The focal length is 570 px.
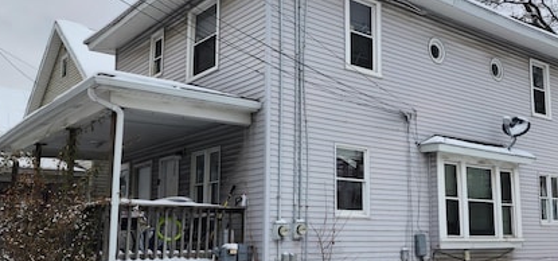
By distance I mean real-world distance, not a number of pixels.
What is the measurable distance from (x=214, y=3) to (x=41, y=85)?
466 inches

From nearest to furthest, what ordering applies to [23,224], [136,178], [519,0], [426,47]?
[23,224] < [426,47] < [136,178] < [519,0]

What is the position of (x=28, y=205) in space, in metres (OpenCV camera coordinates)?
(-3.38, 1.02, 8.14)

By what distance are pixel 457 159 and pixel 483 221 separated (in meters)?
1.42

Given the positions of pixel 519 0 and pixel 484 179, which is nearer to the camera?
pixel 484 179

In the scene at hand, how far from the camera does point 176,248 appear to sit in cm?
847

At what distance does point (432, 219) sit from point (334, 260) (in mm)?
2441

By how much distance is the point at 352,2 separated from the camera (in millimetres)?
10508

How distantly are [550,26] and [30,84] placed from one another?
28083 millimetres

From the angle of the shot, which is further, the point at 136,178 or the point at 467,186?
the point at 136,178

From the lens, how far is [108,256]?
7.71m

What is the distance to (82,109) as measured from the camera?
888cm

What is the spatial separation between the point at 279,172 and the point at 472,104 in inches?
214

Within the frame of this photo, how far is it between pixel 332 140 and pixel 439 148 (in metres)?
2.19

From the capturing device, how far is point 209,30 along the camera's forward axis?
37.1ft

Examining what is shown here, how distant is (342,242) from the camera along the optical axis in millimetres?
9370

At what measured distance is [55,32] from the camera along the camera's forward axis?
1974 centimetres

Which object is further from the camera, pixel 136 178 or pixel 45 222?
pixel 136 178

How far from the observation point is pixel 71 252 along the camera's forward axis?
27.2 feet

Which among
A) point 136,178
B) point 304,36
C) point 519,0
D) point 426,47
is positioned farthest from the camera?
point 519,0

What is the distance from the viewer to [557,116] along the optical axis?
559 inches

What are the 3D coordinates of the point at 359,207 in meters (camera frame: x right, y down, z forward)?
(1.40, 1.34, 9.80)

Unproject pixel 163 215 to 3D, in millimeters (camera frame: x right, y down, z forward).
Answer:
(-1646, 1229, 8386)
